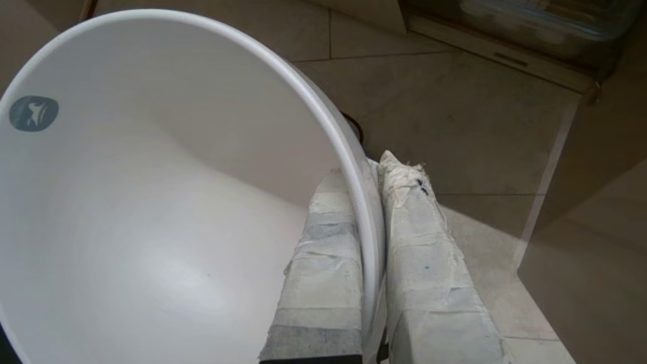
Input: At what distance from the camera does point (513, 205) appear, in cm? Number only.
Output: 105.8
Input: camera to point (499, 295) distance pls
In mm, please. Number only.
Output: 1067
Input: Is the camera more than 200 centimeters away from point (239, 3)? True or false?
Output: False.
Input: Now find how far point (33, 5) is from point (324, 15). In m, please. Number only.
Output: 0.745
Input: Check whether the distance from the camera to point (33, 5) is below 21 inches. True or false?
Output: False.
